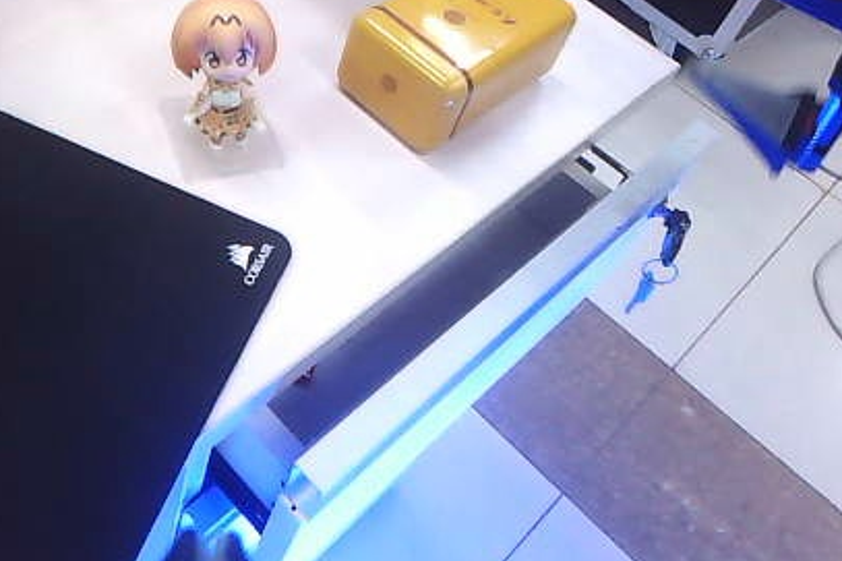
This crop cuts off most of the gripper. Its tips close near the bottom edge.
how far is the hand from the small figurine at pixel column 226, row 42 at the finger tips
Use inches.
15.7 inches
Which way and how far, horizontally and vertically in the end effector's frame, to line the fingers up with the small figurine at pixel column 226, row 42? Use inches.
1.3 inches to the left / 3.8 inches down
